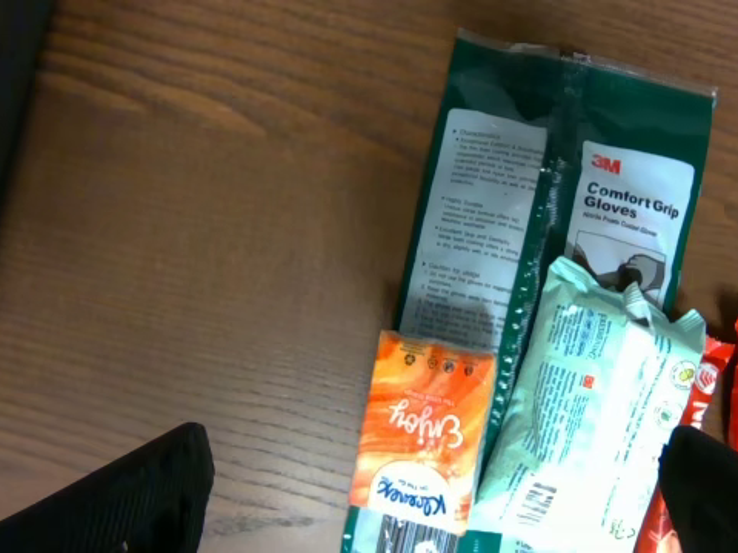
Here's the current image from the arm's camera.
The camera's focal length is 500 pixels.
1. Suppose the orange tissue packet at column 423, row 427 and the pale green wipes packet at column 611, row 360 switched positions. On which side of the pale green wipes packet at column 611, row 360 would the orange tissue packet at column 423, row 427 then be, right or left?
right
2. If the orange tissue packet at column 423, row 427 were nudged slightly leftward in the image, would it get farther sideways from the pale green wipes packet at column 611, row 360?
yes
